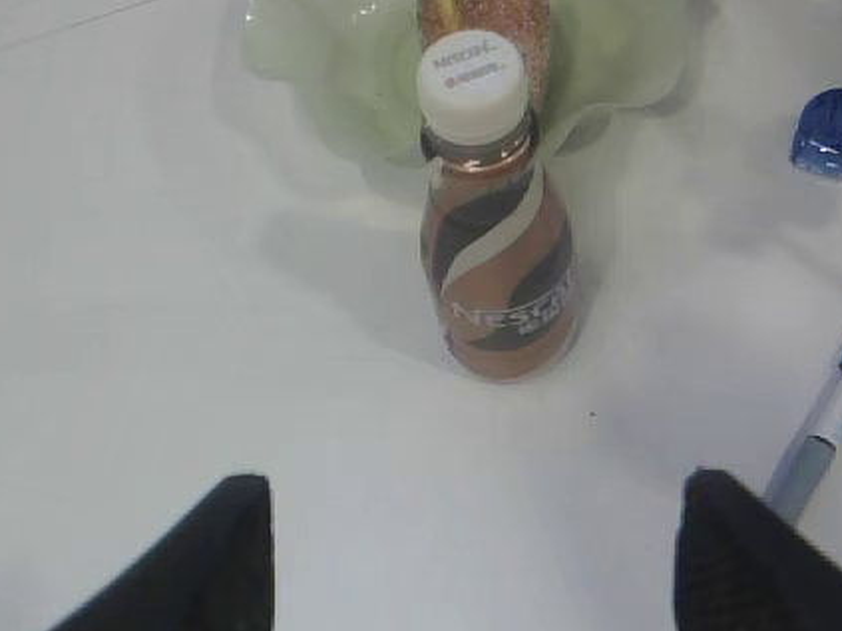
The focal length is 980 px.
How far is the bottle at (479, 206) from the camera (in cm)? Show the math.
True span ≈ 4.5 cm
Endpoints: (424, 218), (554, 192)
Span in pixels = √((554 − 424)² + (218 − 192)²) = 133 px
Distance = focal length × true span ÷ span in pixels = 980 × 4.5 ÷ 133 = 33.2 cm
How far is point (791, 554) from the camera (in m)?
0.096
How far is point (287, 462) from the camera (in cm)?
40.1
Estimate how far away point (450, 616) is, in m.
0.363
